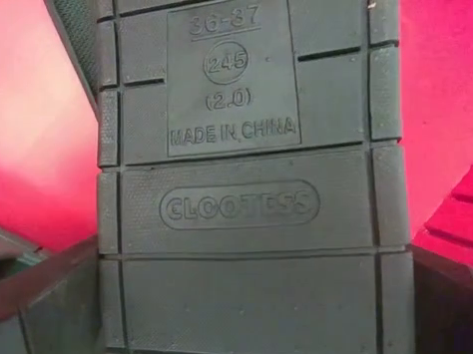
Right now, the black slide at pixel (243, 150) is 38 mm from the gripper tips.
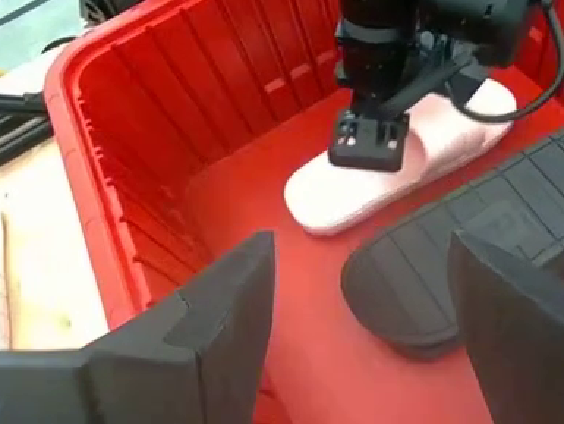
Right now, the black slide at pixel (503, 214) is 271 mm from the gripper tips.
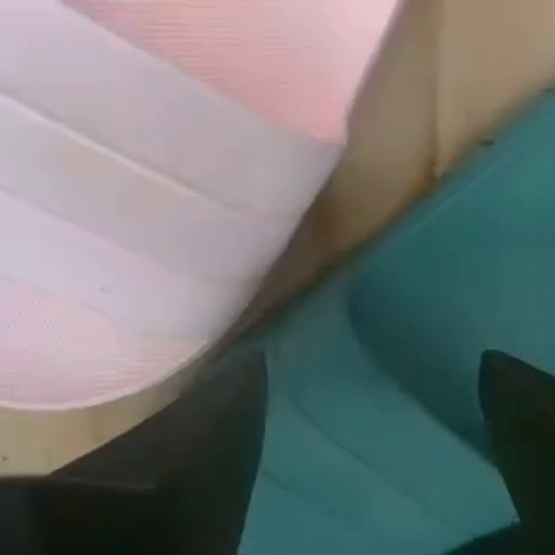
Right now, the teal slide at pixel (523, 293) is 90 mm from the gripper tips.
